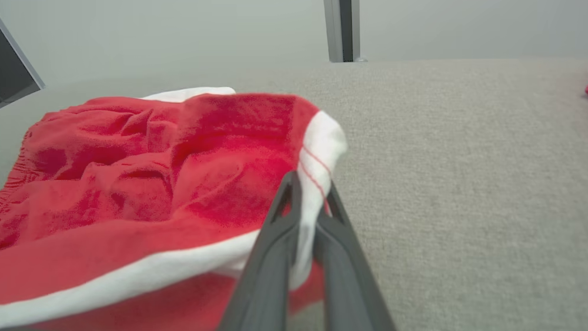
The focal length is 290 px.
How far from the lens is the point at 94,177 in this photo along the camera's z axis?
0.208 m

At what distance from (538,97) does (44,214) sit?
0.407 metres

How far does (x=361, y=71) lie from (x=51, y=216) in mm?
328

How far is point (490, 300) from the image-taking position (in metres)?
0.123

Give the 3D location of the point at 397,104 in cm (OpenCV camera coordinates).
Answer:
(9.8, -5.8, 27.0)

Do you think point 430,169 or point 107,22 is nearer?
point 430,169

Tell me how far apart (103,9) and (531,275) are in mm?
1050

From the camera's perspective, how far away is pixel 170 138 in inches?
8.77

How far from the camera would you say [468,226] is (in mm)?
154

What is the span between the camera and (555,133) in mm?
205

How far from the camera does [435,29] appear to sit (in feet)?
2.143

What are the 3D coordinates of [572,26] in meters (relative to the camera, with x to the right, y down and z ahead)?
(0.595, -0.301, 0.573)

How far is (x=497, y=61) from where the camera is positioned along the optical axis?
13.07 inches

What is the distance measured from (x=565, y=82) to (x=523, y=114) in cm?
9.5

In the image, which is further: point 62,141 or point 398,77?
point 398,77

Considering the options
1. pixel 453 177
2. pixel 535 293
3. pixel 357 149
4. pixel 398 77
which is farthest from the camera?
pixel 398 77

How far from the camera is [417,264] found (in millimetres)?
143
